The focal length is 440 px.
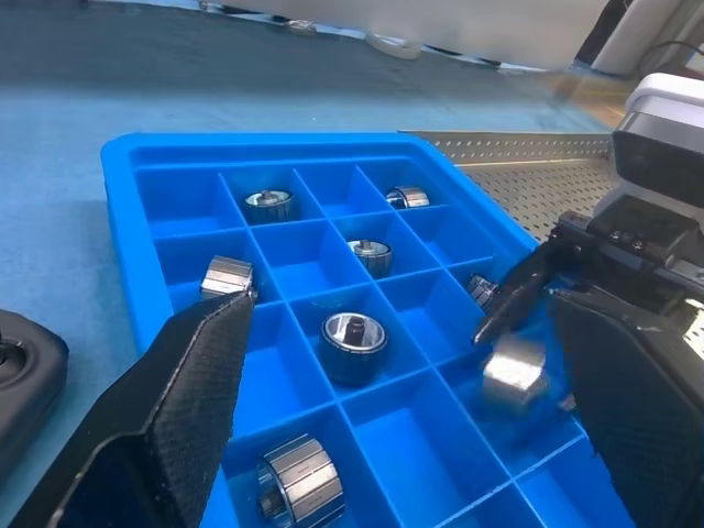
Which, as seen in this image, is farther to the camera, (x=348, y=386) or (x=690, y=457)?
(x=348, y=386)

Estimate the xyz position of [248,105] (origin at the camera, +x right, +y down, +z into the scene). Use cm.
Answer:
(-10.7, -16.3, 43.9)

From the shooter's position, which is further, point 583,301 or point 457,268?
point 457,268

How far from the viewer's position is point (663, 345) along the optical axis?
7.0cm

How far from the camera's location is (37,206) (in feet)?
0.85

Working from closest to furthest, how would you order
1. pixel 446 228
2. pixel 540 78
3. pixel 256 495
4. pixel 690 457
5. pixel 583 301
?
pixel 690 457 < pixel 583 301 < pixel 256 495 < pixel 446 228 < pixel 540 78

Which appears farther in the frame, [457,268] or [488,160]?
[488,160]

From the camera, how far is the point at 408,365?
0.705 ft

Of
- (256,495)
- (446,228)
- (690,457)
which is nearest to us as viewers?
(690,457)

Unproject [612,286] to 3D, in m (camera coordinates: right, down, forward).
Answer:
(0.128, 0.011, 0.212)

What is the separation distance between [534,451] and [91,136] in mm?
368

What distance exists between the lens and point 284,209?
0.28 metres

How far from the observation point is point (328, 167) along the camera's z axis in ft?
1.03

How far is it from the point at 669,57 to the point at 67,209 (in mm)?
1292

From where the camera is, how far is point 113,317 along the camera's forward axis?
217 mm

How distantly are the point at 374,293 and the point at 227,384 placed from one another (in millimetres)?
152

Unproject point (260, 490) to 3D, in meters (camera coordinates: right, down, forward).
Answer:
(-0.035, 0.086, 0.163)

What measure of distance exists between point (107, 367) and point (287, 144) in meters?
0.17

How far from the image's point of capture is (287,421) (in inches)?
6.60

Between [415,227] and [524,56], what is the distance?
694mm

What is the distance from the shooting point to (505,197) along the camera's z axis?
439 mm

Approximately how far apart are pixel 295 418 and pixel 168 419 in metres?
0.11

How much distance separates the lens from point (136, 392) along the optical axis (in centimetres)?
6.4
